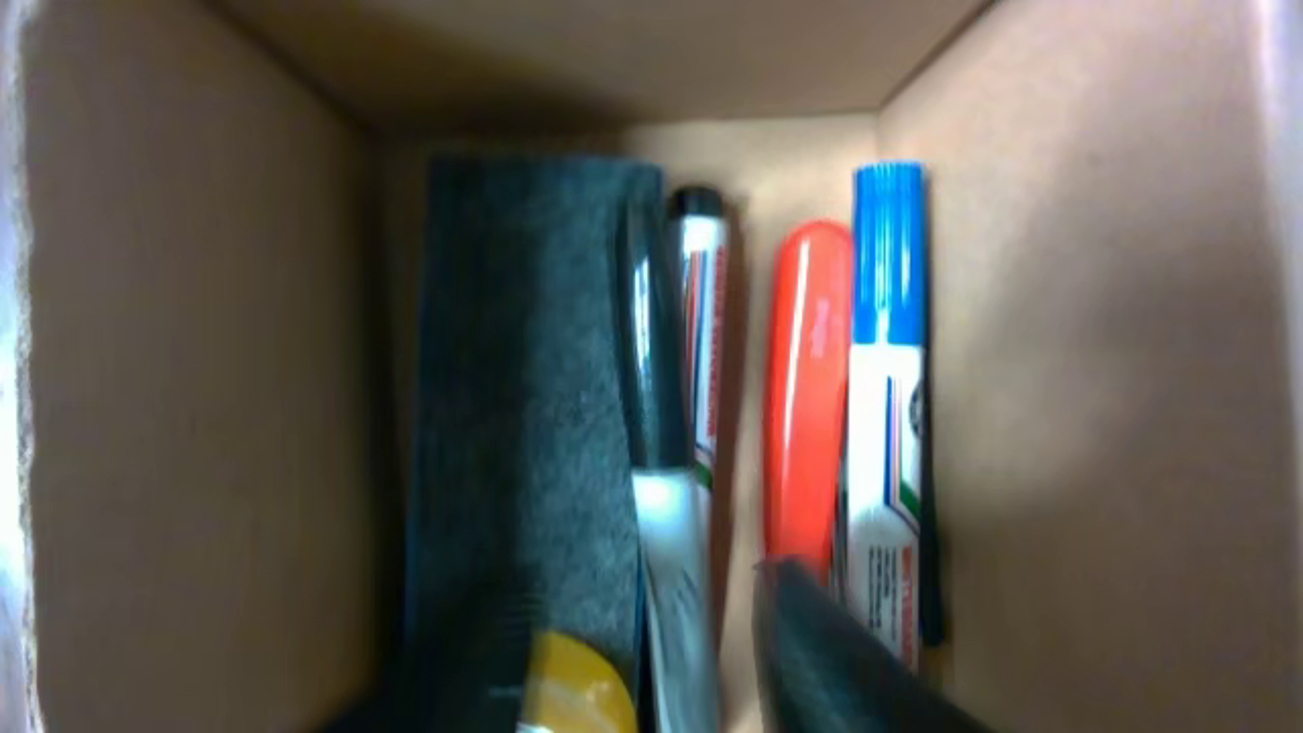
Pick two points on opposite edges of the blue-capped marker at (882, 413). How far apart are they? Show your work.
Real size ≈ 1.6 cm
Endpoints: (847, 413), (923, 415)
Size in pixels = √((923 − 847)² + (415 − 413)²) = 76 px
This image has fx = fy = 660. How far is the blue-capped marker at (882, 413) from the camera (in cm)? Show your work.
Depth = focal length × real size ÷ size in pixels = 660 × 1.6 ÷ 76 = 13.9 cm
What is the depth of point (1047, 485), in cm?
11.4
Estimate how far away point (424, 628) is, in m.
0.141
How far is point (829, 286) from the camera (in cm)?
14.7
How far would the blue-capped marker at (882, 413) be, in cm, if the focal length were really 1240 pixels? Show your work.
Depth = focal length × real size ÷ size in pixels = 1240 × 1.6 ÷ 76 = 26.1 cm
